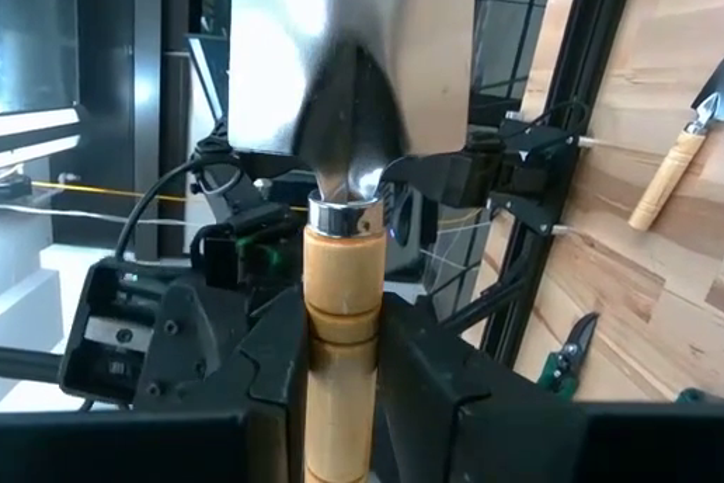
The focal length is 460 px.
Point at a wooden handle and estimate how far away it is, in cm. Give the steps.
Pixel: (689, 141)
Edge pixels: (634, 228), (694, 134)
Apparent size = √((694 − 634)² + (228 − 134)²) = 112 px
True size ≈ 9.0 cm
Depth = focal length × true size ÷ apparent size = 460 × 9.0 ÷ 112 = 37.0 cm
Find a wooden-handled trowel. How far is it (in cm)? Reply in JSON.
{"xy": [717, 101], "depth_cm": 35.5}
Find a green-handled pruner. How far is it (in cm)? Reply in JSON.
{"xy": [557, 379], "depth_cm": 51.3}
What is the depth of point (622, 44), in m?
0.48
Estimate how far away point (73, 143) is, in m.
2.38
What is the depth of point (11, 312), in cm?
326.8
